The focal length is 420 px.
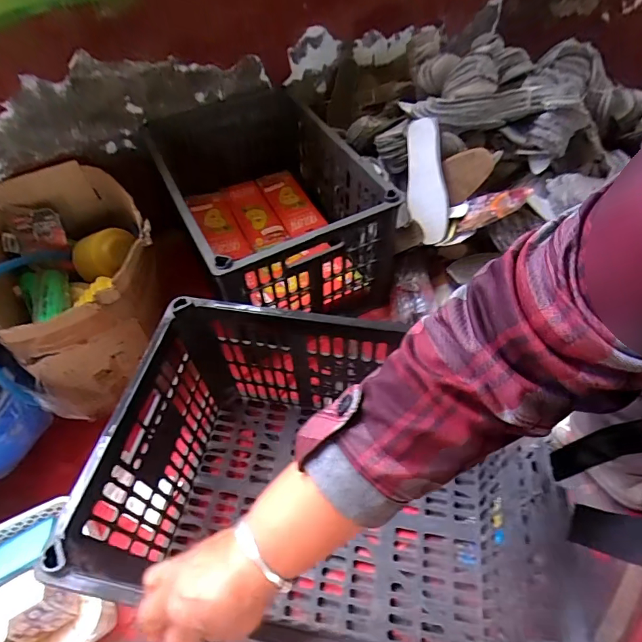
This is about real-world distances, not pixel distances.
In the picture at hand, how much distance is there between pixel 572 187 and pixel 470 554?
61.9 cm

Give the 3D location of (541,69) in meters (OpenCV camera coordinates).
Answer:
(0.417, -0.475, 0.790)

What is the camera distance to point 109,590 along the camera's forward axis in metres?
0.376

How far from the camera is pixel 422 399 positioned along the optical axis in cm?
27.8

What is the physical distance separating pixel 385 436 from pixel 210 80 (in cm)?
98.0

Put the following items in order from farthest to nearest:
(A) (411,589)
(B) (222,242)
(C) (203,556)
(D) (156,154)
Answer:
(B) (222,242) → (D) (156,154) → (A) (411,589) → (C) (203,556)

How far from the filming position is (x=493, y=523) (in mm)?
558

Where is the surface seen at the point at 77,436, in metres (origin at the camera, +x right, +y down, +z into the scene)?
(-0.438, 0.208, 0.753)

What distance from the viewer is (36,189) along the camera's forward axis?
2.666 feet

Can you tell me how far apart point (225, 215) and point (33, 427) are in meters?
0.585

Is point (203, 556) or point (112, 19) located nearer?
point (203, 556)

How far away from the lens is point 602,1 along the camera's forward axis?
3.697ft

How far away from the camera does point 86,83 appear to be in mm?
818

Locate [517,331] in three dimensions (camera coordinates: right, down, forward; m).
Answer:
(0.113, 0.006, 0.239)

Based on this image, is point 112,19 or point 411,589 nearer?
point 411,589

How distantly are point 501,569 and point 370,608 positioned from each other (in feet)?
0.618

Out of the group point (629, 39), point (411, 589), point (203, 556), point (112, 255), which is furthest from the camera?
point (629, 39)

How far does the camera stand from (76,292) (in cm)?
77.2

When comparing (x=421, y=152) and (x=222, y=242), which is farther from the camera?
(x=222, y=242)

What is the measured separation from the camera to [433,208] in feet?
2.586

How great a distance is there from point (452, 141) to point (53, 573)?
0.860 metres

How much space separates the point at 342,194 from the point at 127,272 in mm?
496

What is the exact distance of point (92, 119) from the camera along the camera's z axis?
87.3 cm
